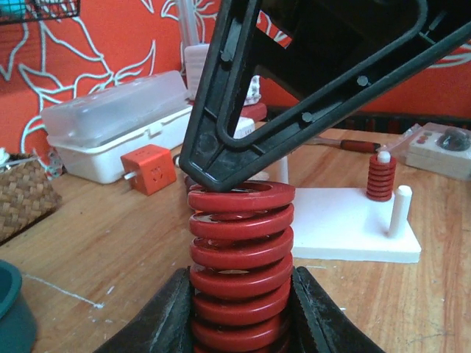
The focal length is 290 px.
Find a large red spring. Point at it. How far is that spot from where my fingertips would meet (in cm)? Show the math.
Where the fingertips would meet: at (242, 280), depth: about 9.5 cm
Large red spring: at (241, 246), depth: about 7.6 cm
Forward = object depth - fingertip depth = 7.6 - 9.5 = -1.9 cm
Right of the fingertips: about -0.1 cm
Down from the fingertips: about -1.6 cm
Distance = sqrt(forward^2 + right^2 + down^2) = sqrt((-1.9)^2 + (-0.1)^2 + (-1.6)^2) = 2.5 cm
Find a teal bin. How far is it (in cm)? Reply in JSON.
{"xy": [17, 319], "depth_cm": 22.3}
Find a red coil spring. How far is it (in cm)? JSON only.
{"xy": [381, 173], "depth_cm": 33.4}
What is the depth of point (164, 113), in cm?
58.1
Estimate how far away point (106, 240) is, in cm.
37.0
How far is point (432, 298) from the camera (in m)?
0.245
